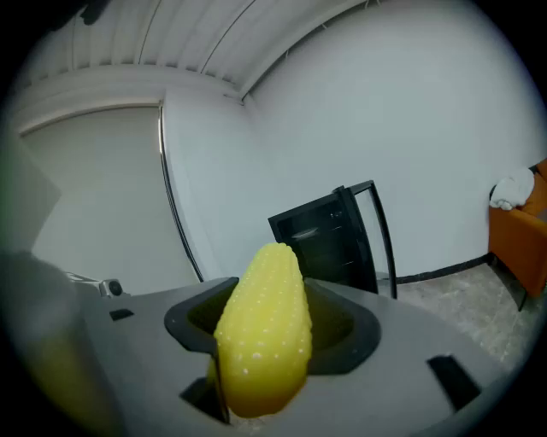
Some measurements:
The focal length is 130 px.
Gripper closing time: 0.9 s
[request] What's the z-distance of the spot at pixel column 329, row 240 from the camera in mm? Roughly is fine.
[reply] 848mm
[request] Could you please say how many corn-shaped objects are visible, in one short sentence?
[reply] There is one corn-shaped object.
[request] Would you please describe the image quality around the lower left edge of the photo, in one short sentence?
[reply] The lower left edge is blurry and out of focus.
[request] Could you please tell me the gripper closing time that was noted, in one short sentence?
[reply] The gripper closing time was 0.9 s.
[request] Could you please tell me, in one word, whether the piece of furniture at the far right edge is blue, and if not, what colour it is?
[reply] Orange
